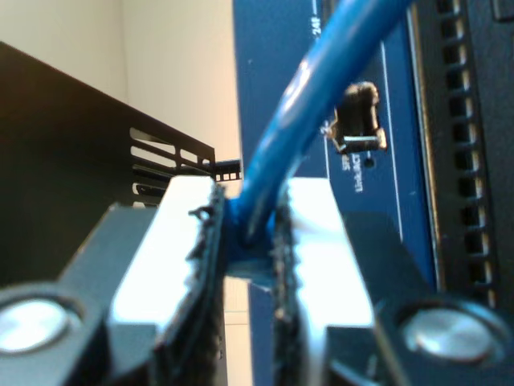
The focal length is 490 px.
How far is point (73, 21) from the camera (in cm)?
276.4
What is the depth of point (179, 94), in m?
3.007
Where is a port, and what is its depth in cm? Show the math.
Position in the image: (356, 132)
Edges: (331, 123), (377, 115)
Span in the image = sqrt((377 - 331)^2 + (123 - 115)^2) = 47 px
Actual span ≈ 1.1 cm
Distance from the camera = focal length * actual span / span in the image = 490 * 1.1 / 47 = 11.5 cm
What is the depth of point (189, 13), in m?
3.092
